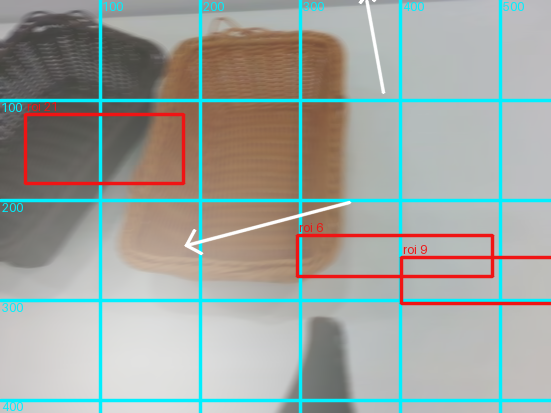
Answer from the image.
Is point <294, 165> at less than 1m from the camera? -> Yep
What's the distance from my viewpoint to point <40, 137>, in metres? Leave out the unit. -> 0.667
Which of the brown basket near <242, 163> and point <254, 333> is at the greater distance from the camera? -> brown basket near <242, 163>
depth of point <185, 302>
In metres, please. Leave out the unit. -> 0.522
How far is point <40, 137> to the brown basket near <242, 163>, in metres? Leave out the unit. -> 0.267
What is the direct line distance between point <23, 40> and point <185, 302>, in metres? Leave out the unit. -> 0.399
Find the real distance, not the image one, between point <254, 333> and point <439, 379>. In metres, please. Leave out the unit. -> 0.169
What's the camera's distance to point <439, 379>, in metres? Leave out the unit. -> 0.456
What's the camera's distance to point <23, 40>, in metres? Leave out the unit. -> 0.657
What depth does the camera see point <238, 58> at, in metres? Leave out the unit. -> 0.601
